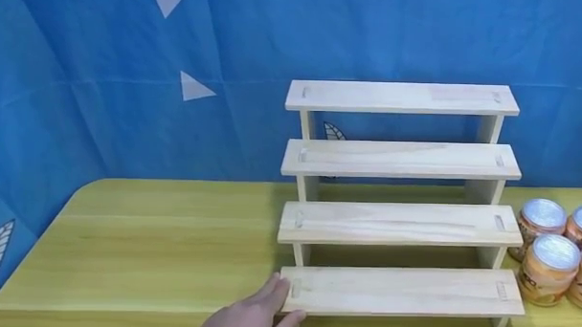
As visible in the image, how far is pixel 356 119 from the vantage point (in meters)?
0.710

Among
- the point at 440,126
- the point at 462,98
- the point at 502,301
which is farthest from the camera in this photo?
the point at 440,126

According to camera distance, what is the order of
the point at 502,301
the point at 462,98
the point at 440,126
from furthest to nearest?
the point at 440,126
the point at 462,98
the point at 502,301

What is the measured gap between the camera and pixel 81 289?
69.2 cm

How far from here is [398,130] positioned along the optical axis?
70.3 centimetres

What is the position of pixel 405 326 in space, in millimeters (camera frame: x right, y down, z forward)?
(142, 227, 571)

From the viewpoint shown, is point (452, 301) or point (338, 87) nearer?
point (452, 301)

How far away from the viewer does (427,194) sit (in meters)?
0.737

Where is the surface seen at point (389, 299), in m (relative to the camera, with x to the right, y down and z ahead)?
(0.117, 0.183, 0.554)

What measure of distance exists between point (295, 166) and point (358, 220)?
109 millimetres

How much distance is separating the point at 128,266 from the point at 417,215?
413 millimetres

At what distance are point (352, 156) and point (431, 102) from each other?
130mm

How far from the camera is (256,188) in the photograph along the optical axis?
0.805 m

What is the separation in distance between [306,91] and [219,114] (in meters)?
0.176

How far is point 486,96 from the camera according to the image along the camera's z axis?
1.873 ft

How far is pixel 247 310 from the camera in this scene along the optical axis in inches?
19.90

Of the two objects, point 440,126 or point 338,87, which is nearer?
point 338,87

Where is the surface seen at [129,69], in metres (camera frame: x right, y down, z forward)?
(-0.220, -0.146, 0.696)

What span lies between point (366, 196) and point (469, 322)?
10.65 inches

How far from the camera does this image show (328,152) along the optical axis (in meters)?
0.602

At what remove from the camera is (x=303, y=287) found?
1.898 ft

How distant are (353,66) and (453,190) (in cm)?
28.5
